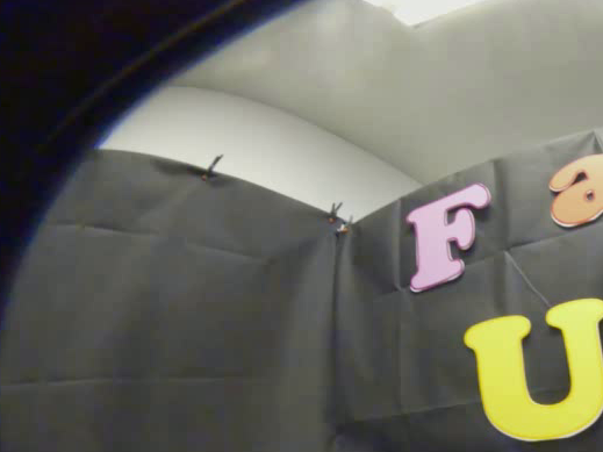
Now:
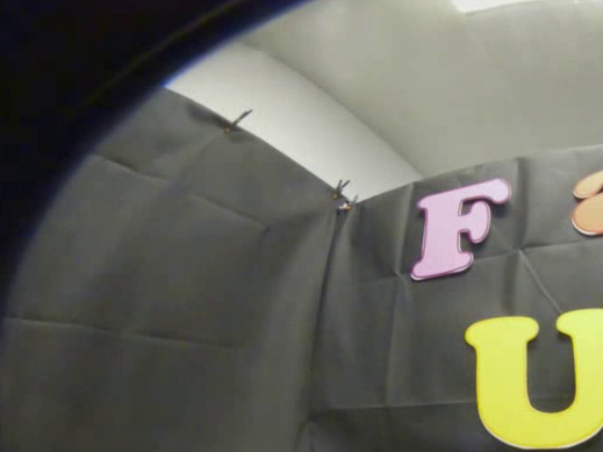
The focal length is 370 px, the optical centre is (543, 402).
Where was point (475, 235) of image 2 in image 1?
[463, 242]
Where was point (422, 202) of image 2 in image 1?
[410, 216]
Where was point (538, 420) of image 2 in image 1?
[540, 412]
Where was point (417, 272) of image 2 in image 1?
[415, 284]
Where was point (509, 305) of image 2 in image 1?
[502, 305]
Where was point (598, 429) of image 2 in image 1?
[597, 416]
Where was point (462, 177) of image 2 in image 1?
[444, 186]
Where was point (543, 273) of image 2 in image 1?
[529, 270]
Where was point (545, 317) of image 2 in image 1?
[535, 313]
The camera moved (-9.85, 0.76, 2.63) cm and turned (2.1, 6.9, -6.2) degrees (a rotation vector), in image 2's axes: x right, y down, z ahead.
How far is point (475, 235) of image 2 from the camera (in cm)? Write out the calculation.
Match in image 1: (463, 242)
Lens distortion: too large to triangulate
Depth ≈ 89.4 cm
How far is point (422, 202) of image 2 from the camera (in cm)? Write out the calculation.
Match in image 1: (410, 216)
Lens distortion: too large to triangulate
Depth ≈ 93.8 cm
